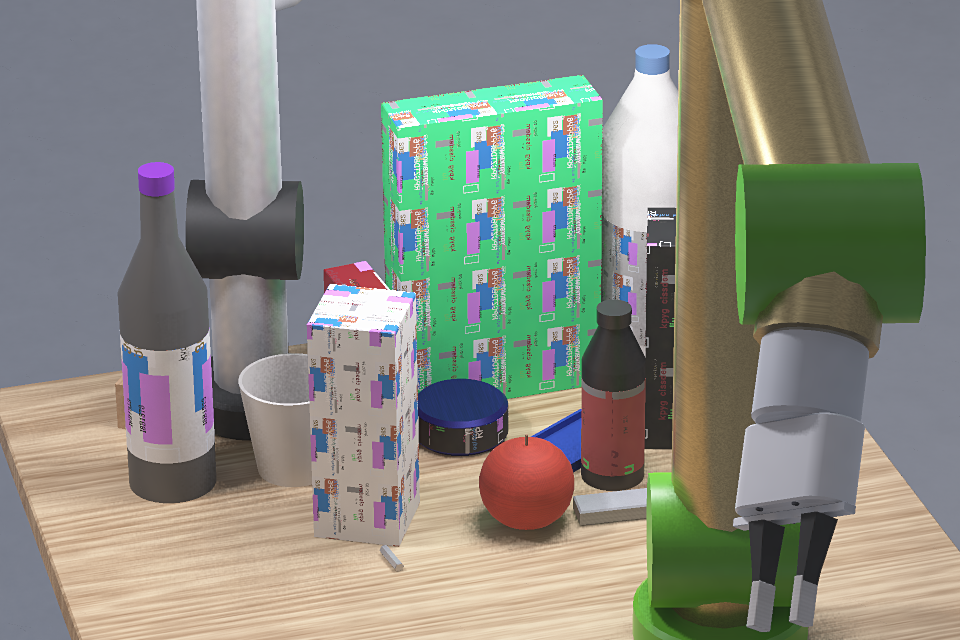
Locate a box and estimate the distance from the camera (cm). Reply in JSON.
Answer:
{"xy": [364, 414], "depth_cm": 314.7}

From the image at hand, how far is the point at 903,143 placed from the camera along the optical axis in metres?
5.608

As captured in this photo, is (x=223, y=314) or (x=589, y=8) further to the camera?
(x=589, y=8)

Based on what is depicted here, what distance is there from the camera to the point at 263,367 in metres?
3.307

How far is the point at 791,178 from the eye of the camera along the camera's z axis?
2488 millimetres

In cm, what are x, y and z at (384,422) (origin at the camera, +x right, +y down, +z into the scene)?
(-7.9, 8.5, 314.6)

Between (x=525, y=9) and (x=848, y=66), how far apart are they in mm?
545

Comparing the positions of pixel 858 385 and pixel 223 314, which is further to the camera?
pixel 223 314

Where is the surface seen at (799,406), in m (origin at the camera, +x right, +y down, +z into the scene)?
(0.206, 0.056, 2.451)

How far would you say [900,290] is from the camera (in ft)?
8.132

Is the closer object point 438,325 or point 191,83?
point 438,325

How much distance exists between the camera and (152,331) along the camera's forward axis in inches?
125.50

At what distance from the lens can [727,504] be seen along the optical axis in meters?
2.969

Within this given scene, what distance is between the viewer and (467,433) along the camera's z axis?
10.887 feet

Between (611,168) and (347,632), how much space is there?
1.722 ft

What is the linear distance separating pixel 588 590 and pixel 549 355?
0.335 metres

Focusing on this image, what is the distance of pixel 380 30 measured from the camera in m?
5.983

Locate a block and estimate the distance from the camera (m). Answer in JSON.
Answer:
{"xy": [611, 506], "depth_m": 3.229}

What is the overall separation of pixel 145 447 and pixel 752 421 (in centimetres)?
58.6
